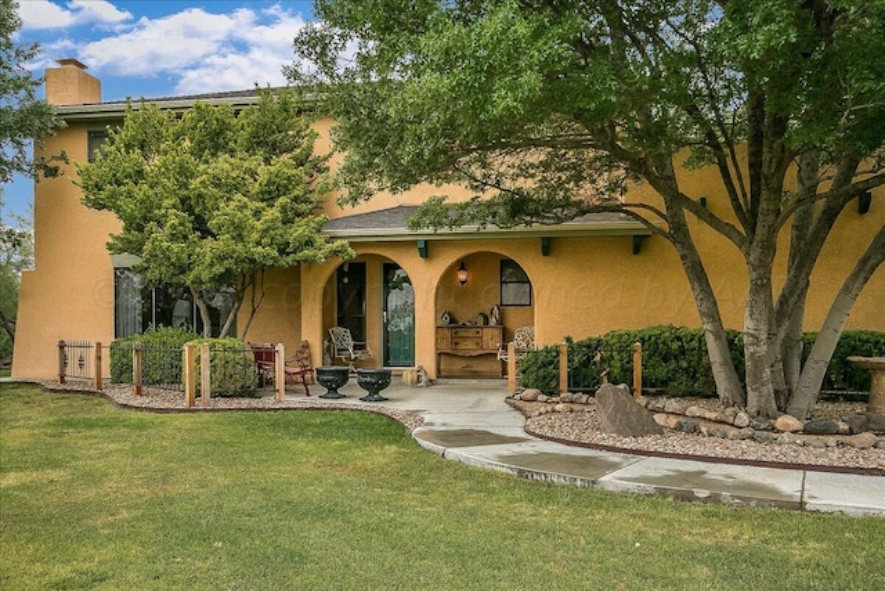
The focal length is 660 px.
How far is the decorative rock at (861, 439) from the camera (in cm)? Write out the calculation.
Opposite edges: (845, 440), (878, 440)
Real span ≈ 34.8 cm
Apparent span = 878 − 845 = 33 px
Depth = focal length × real span ÷ apparent span = 660 × 34.8 ÷ 33 = 696.0 cm
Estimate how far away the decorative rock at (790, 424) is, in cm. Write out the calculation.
Opposite edges: (774, 423), (803, 426)
Real span ≈ 34.2 cm
Apparent span = √((803 − 774)² + (426 − 423)²) = 29 px
Depth = focal length × real span ÷ apparent span = 660 × 34.2 ÷ 29 = 778.3 cm
